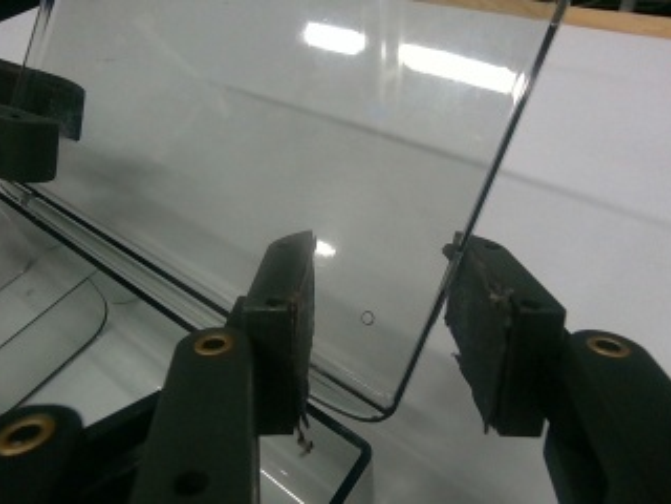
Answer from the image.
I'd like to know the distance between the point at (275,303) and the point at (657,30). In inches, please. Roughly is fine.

14 inches

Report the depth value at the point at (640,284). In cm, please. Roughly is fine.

17 centimeters

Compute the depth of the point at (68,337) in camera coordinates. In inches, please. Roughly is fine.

7 inches

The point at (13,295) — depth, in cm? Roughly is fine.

19 centimeters

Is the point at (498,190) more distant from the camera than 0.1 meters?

Yep

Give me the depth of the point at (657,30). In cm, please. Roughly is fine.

31 centimeters

